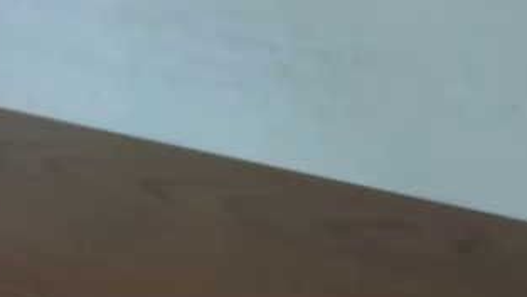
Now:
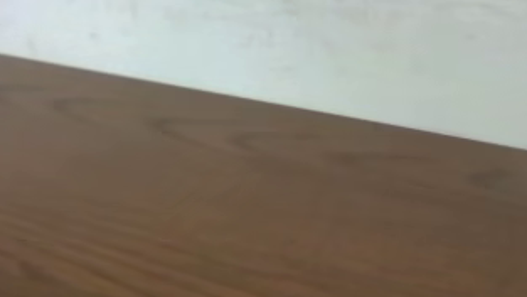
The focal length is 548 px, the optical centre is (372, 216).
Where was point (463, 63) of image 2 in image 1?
[449, 134]
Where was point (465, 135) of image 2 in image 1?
[450, 202]
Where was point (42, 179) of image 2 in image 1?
[36, 242]
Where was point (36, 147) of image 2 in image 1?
[31, 208]
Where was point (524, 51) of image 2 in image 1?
[507, 126]
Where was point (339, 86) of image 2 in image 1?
[329, 151]
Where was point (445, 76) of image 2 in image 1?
[431, 146]
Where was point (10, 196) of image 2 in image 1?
[4, 260]
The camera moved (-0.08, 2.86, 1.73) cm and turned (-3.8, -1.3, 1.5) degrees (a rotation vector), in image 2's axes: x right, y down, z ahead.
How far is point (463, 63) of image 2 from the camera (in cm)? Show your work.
In image 1: (449, 134)
Lens distortion: small
With the camera's turn undone = (449, 134) rotated by (3.8, 1.3, -1.5) degrees = (460, 94)
Shift in y = 94 - 63 = 31 px
Pixels from centre = 94 - 216 = -122 px
Depth = (focal length * move down - pixels from centre * move ahead) / shift = (548 * 2.86 - (-122) * 1.73) / 31 = (1567.28 - (-211.06)) / 31 = 1778.34 / 31 = 57.4 cm
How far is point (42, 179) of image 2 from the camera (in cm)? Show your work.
In image 1: (36, 242)
Lens distortion: small
With the camera's turn undone = (36, 242) rotated by (3.8, 1.3, -1.5) degrees = (54, 214)
Shift in y = 214 - 179 = 35 px
Pixels from centre = 214 - 216 = -2 px
Depth = (focal length * move down - pixels from centre * move ahead) / shift = (548 * 2.86 - (-2) * 1.73) / 35 = (1567.28 - (-3.46)) / 35 = 1570.74 / 35 = 44.9 cm
